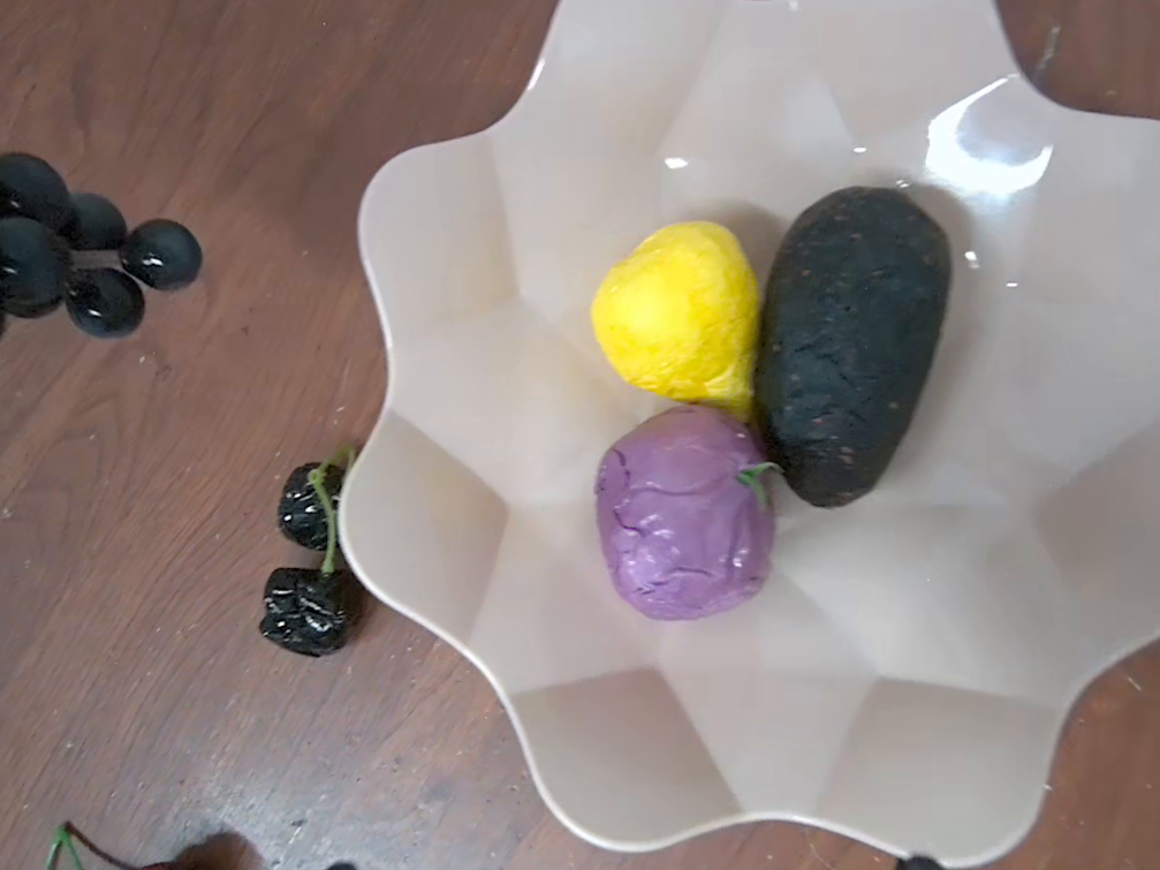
Compared with the purple round fruit located at [685, 515], does the dark rough-skinned avocado have more room between it and the photo's bottom edge?
yes
If this shot were displayed unmirrored, unlike a selfie preview, is the crinkled yellow lemon on the left or right of the dark rough-skinned avocado?
left
To swap the dark rough-skinned avocado and the purple round fruit located at [685, 515], which way should someone at the camera slide the purple round fruit located at [685, 515], right or left?
right
If pixels are streamed from the bottom row upward, does the dark rough-skinned avocado arrive after the purple round fruit located at [685, 515]?
yes
